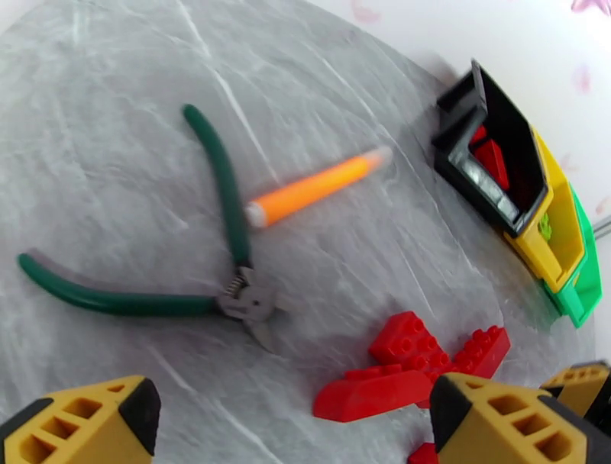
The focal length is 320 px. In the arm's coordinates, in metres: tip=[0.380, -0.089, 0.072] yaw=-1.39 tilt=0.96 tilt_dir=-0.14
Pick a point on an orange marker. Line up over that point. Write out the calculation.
Orange marker: at (314, 190)
Spot straight below the gripper: (243, 385)
Error right in the image ≈ 0.034 m
Error up in the image ≈ 0.114 m
Image right, in the arm's axes = (cos(yaw), sin(yaw)) = (cos(-1.39), sin(-1.39)) = (0.180, -0.984)
Image up, in the arm's axes = (-sin(yaw), cos(yaw)) = (0.984, 0.180)
Move = error right × image right + error up × image up = 0.034 × (0.180, -0.984) + 0.114 × (0.984, 0.180) = (0.118, -0.013) m
Target = tip + move = (0.380, -0.089) + (0.118, -0.013) = (0.498, -0.102) m
Distance to move = √(0.118² + (-0.013)²) = 0.119 m
Lined up before the move (within 0.02 m)? 0.119 ≥ 0.02, so no
